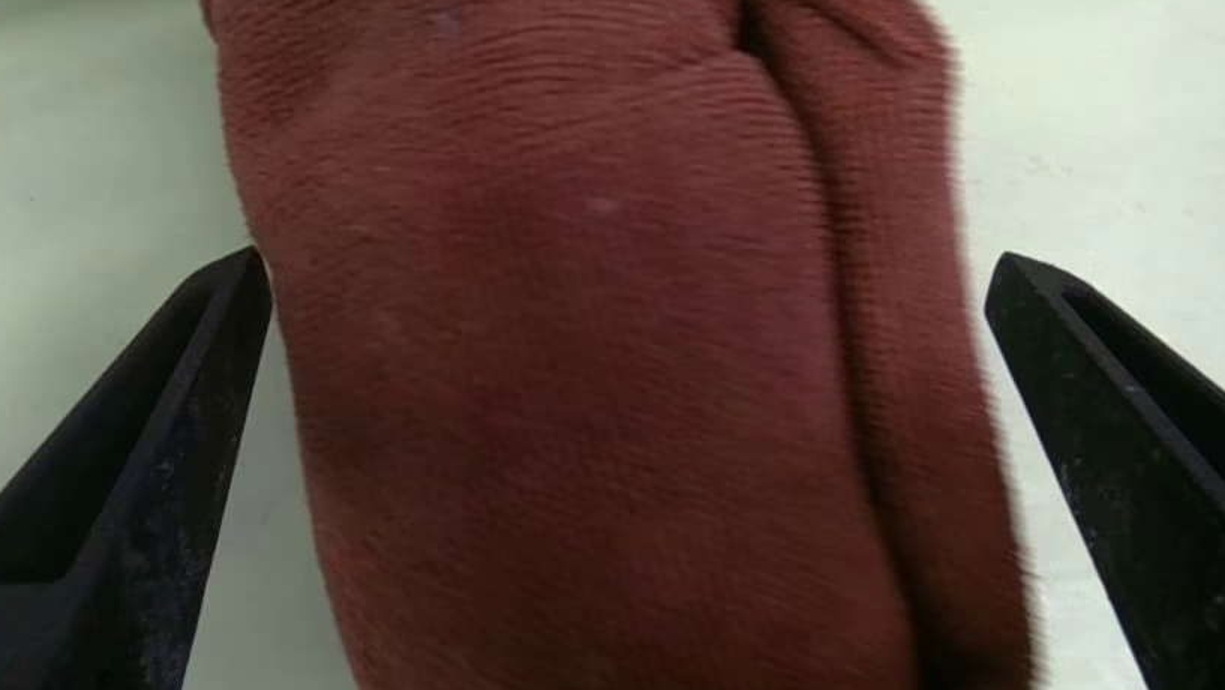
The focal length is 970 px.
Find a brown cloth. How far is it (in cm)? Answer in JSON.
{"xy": [603, 368], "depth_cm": 8.5}
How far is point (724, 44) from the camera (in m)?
0.098
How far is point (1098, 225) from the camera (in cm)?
14.1
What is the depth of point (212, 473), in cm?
9.9
